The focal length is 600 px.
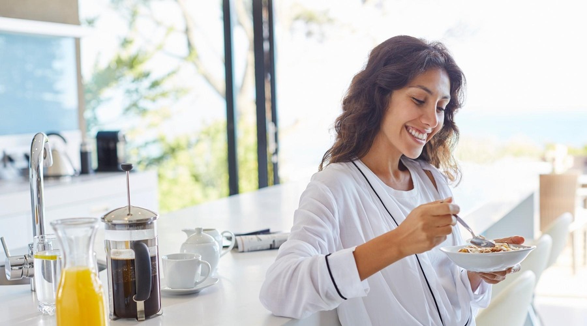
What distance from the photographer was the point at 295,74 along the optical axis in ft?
24.1

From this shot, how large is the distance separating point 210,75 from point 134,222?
22.2ft

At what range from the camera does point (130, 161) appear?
683 cm

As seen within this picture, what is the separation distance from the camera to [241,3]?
22.7ft

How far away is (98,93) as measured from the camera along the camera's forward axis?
714cm

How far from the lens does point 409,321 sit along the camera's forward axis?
1354 millimetres

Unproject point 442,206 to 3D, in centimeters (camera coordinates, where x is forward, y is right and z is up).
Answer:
(108, 27, -8)

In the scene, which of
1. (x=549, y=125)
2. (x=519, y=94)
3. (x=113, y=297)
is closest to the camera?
(x=113, y=297)

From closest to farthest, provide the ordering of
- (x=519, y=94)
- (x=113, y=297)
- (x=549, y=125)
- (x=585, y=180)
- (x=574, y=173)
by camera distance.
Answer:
(x=113, y=297), (x=574, y=173), (x=585, y=180), (x=519, y=94), (x=549, y=125)

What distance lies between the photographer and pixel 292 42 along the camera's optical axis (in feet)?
23.8

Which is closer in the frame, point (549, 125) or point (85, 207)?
point (85, 207)

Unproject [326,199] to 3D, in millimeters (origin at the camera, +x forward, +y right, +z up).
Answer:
(1319, 73, -81)

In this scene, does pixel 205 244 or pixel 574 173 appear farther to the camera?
pixel 574 173

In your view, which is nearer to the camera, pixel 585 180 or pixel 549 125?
pixel 585 180

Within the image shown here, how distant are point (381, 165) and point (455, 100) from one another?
0.31m

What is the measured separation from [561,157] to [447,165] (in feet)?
11.9

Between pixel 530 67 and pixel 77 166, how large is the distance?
11.8 m

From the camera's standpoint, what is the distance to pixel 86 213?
11.3 feet

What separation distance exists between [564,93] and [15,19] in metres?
13.2

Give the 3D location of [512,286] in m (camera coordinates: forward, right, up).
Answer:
(1.62, 0.59, -0.33)

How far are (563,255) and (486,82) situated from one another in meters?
9.15

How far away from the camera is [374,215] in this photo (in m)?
1.41

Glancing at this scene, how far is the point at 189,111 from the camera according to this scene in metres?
7.78
